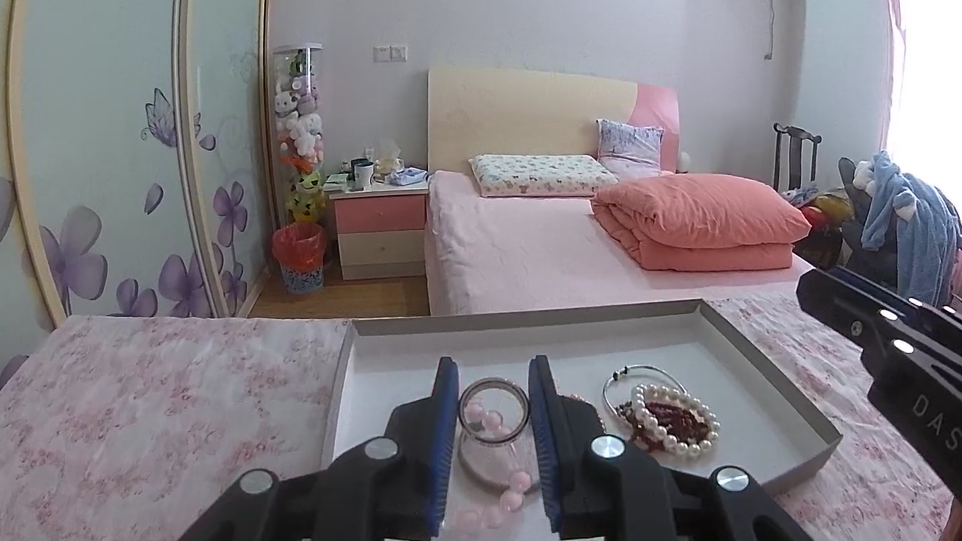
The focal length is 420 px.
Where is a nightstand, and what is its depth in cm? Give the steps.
Pixel: (381, 220)
Edges: (378, 182), (383, 277)
Size in the image = √((383 - 378)² + (277 - 182)²) = 95 px
True size ≈ 46.8 cm
Depth = focal length × true size / size in the image = 420 × 46.8 / 95 = 206.9 cm
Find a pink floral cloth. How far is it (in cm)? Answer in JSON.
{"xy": [167, 408], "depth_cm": 23.7}
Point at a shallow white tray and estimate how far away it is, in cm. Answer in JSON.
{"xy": [774, 433], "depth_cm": 24.5}
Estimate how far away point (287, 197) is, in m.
1.967
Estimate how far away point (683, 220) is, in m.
1.146
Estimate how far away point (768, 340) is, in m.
0.355
